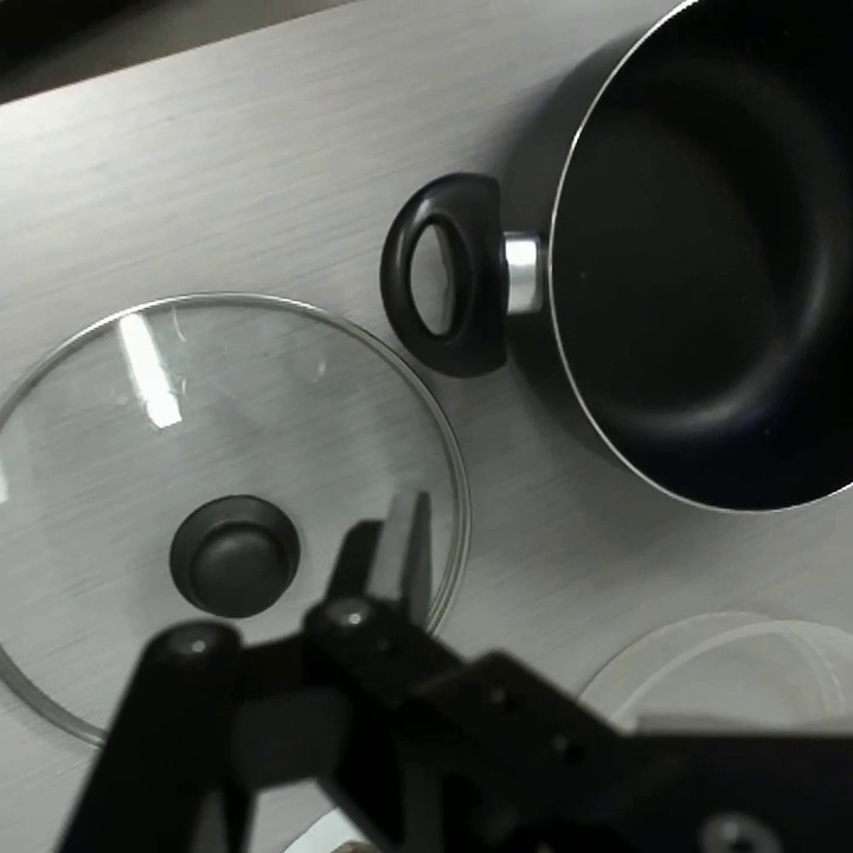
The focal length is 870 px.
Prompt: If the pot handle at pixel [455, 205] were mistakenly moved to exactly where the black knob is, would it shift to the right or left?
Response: Left

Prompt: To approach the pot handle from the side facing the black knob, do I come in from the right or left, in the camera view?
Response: Left

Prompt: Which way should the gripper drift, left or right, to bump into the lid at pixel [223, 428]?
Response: Left

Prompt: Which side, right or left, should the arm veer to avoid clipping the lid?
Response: Right

